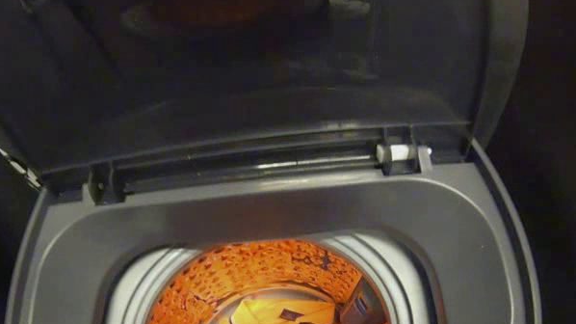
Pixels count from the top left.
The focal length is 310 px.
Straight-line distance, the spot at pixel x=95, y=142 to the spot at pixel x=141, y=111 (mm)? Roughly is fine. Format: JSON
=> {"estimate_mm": 64}
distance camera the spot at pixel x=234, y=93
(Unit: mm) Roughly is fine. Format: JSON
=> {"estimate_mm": 249}
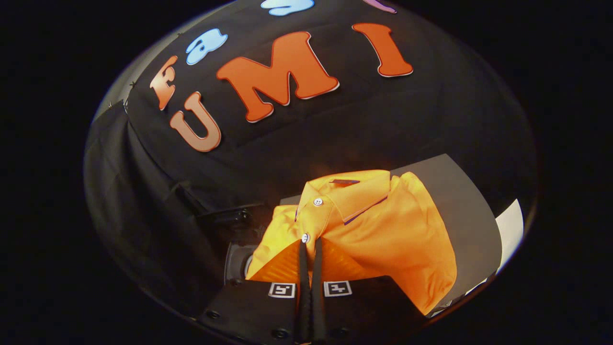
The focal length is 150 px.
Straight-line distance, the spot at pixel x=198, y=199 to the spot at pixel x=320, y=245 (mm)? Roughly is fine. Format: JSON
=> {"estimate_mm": 1008}
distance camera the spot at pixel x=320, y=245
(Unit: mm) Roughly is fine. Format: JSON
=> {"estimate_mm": 115}
